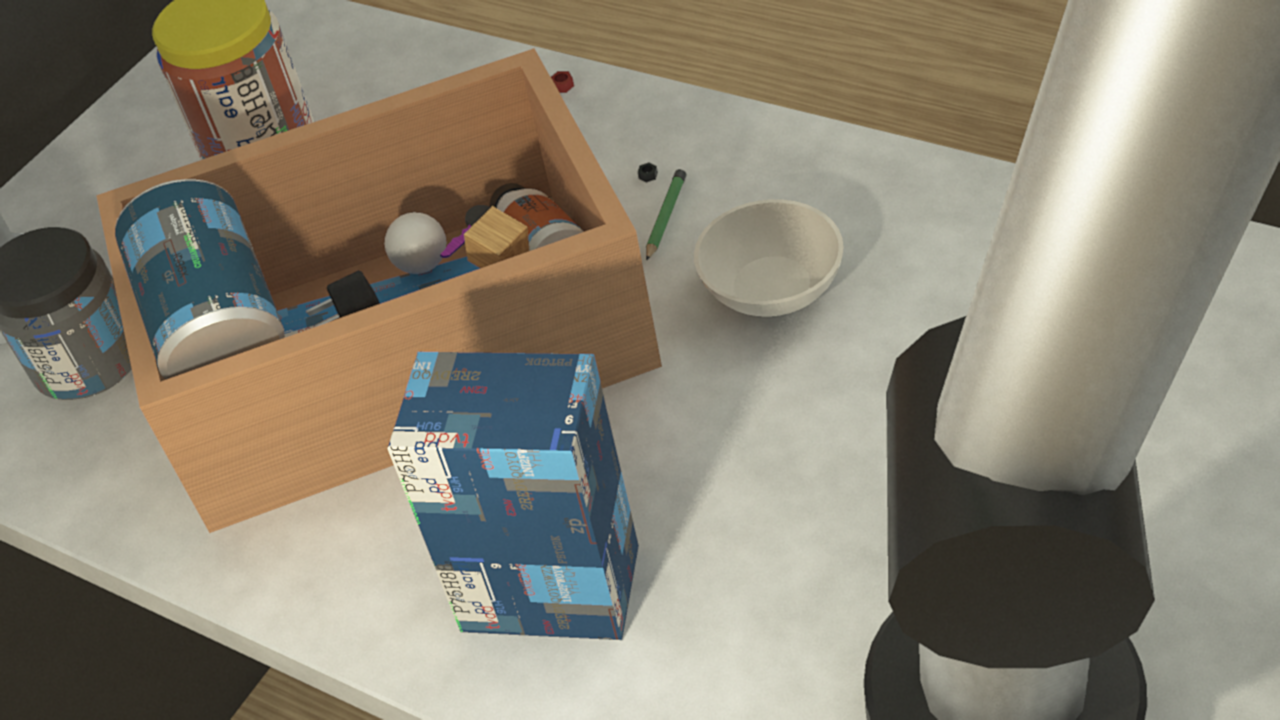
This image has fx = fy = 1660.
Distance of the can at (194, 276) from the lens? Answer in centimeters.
About 94.4 cm.
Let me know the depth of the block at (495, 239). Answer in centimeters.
About 99.9 cm.
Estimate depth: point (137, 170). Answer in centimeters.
About 127.3 cm.
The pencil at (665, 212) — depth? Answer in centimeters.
About 114.6 cm.
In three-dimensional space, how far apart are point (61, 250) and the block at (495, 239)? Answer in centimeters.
About 29.7 cm.
